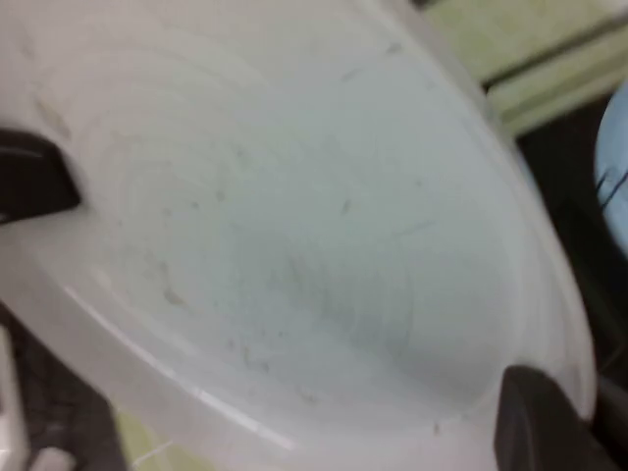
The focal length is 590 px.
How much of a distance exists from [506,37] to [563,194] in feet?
0.696

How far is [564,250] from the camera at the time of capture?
0.502 m

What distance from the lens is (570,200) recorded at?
521 mm

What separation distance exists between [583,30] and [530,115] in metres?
0.124

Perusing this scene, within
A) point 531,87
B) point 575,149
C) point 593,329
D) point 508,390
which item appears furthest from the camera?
point 531,87

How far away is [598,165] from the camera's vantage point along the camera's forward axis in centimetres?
51.5

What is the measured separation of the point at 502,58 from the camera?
0.628 meters

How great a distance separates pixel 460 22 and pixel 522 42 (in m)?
0.071

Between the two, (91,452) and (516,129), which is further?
(516,129)

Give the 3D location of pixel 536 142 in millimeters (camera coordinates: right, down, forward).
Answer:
(204, -97, 547)

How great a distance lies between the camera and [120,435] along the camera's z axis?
0.489 metres

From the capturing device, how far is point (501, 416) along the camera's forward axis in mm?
117

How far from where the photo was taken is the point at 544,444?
0.087 m

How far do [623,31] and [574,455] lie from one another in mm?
660

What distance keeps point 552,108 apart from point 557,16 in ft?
0.406

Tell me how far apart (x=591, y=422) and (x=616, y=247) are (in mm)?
449

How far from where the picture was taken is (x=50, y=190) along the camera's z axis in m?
0.164

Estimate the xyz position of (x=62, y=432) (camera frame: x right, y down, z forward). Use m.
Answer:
(-0.208, 0.153, 0.500)

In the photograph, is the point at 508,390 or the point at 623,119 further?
the point at 623,119

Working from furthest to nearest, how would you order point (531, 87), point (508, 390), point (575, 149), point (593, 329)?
point (531, 87), point (575, 149), point (593, 329), point (508, 390)

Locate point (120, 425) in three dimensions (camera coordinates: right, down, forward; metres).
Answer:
(-0.158, 0.145, 0.493)

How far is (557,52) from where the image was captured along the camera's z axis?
0.621 metres
